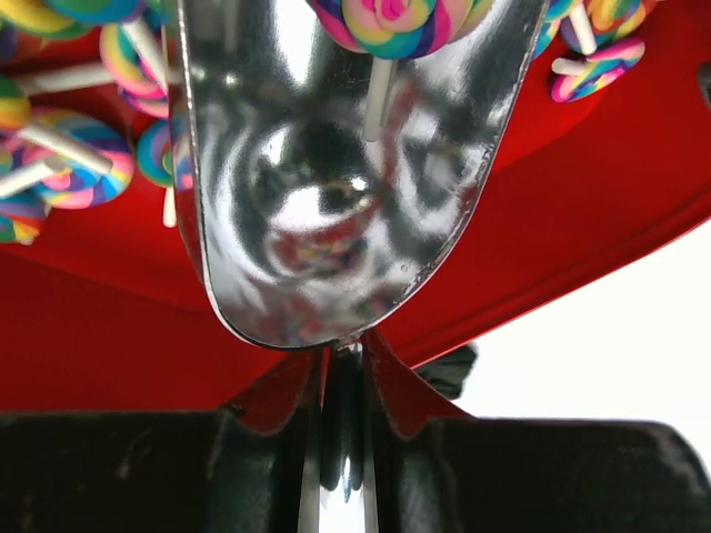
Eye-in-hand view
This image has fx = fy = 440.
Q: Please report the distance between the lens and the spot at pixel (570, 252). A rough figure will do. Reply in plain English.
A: The camera is 18 centimetres from the spot at pixel (570, 252).
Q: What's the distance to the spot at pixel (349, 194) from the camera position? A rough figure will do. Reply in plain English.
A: I'd estimate 10 centimetres.
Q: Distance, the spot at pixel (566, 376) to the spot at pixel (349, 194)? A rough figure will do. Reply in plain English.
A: 44 centimetres or so.
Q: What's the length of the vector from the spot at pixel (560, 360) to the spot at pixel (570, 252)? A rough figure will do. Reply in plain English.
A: My estimate is 33 centimetres.
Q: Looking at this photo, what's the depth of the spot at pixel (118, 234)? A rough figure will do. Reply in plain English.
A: Roughly 12 centimetres.
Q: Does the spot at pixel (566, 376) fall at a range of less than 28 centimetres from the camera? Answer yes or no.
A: No.
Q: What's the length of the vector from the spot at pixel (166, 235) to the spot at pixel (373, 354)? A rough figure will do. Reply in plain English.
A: Around 7 centimetres, point to point.
